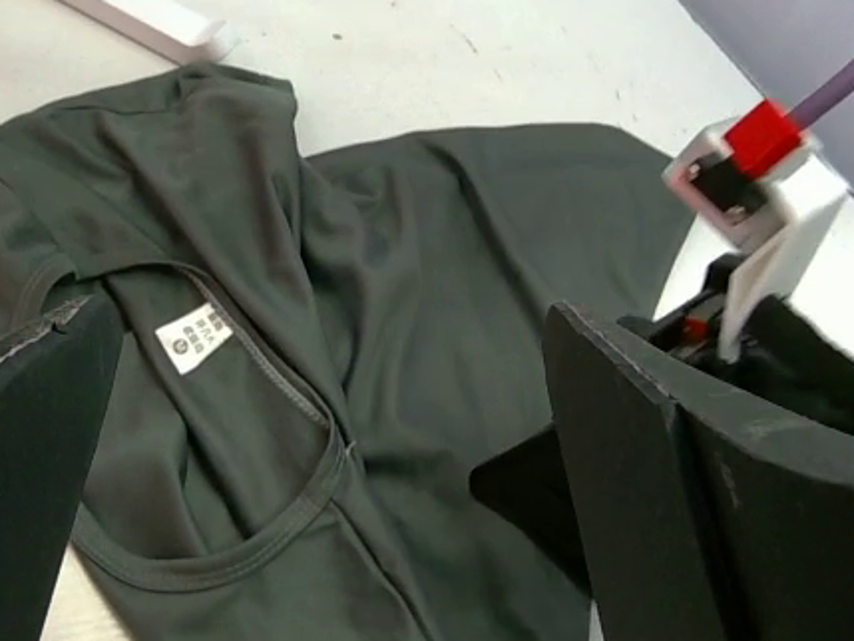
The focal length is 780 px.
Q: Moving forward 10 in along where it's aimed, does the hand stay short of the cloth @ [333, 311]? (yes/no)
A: no
